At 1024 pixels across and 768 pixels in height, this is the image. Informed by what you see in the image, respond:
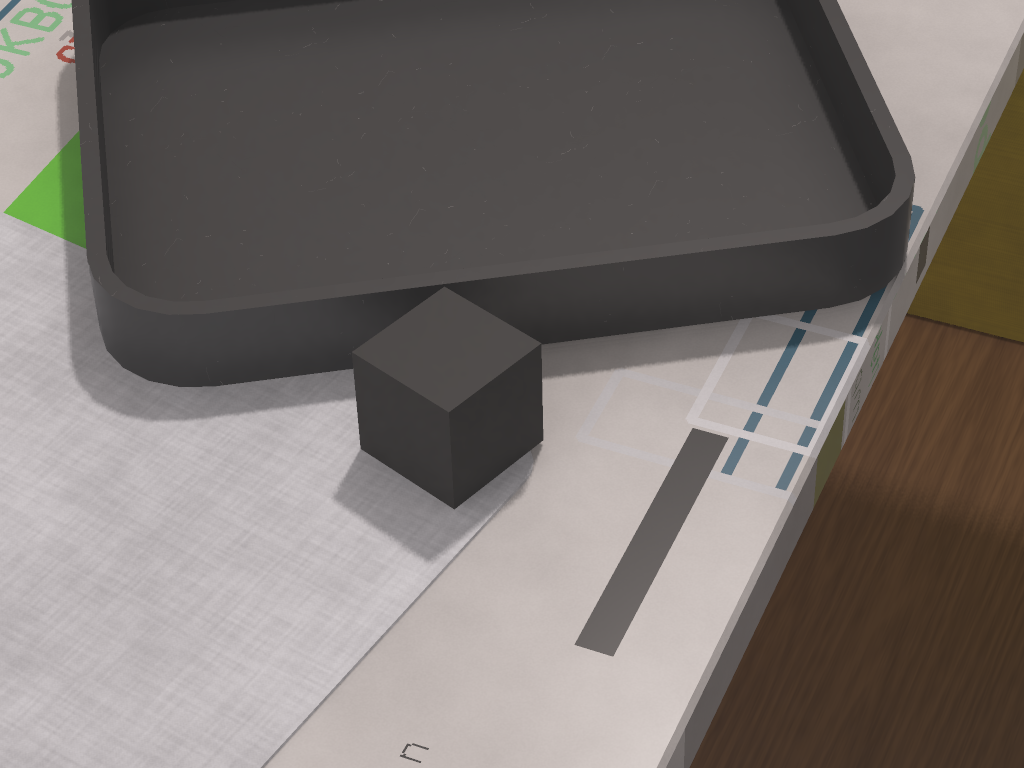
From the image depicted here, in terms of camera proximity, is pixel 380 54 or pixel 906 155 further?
pixel 380 54

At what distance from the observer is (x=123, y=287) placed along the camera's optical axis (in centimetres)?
83.0

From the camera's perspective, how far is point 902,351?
2.035m

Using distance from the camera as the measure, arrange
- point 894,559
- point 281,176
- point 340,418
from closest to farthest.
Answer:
point 340,418 < point 281,176 < point 894,559

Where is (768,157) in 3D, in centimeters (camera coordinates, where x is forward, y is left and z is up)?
(92.3, -9.6, 8.5)

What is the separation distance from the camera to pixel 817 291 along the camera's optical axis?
85.7 cm

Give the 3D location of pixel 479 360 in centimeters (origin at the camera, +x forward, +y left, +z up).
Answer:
(78.3, 1.0, 0.7)

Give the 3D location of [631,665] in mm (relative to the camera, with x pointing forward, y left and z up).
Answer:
(745, -36, -85)

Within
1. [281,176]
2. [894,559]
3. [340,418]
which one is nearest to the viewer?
[340,418]

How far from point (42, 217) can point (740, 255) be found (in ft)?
0.862

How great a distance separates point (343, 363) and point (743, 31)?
0.245 metres

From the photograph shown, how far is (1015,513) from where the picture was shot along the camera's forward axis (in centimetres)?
189.4

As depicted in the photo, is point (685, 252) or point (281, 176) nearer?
point (685, 252)

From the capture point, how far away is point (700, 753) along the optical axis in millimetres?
1729

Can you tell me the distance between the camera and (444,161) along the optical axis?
36.44 inches

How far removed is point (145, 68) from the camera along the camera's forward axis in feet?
3.199

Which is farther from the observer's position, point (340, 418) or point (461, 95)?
point (461, 95)

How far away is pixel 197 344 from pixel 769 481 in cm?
19.6

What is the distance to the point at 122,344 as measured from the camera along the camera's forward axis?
840 mm

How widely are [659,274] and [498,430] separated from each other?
0.089m

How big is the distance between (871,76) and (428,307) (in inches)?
8.31

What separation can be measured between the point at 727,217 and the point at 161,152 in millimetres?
216

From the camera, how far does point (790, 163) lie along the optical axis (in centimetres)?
92.0
